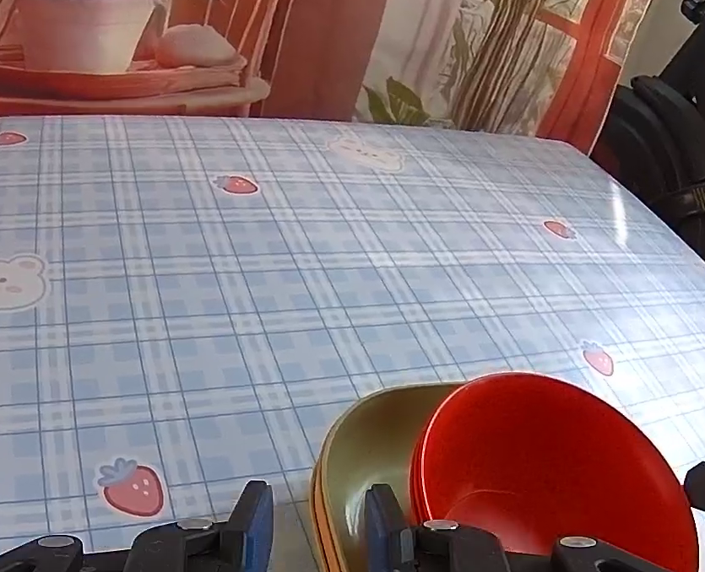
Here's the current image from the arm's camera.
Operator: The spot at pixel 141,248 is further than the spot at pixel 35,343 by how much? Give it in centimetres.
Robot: 7.8 centimetres
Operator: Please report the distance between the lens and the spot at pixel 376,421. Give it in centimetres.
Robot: 25.0 centimetres
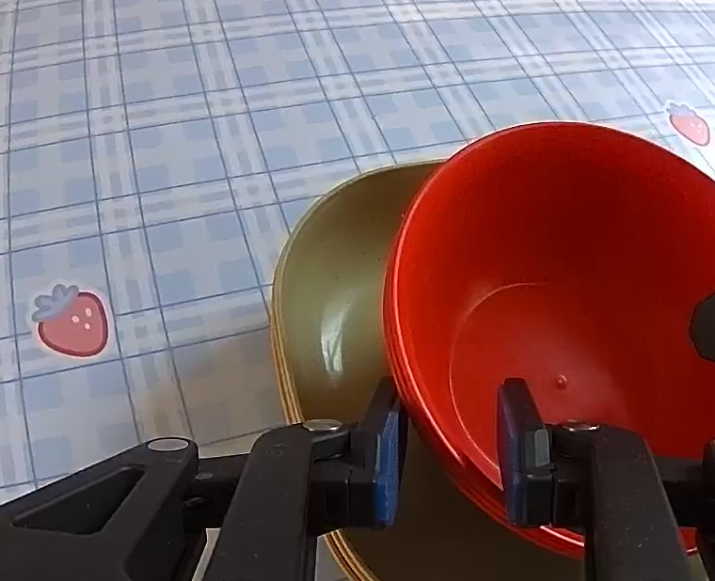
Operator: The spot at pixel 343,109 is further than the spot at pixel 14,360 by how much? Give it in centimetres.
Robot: 8.5 centimetres
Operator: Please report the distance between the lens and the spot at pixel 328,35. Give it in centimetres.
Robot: 32.9 centimetres
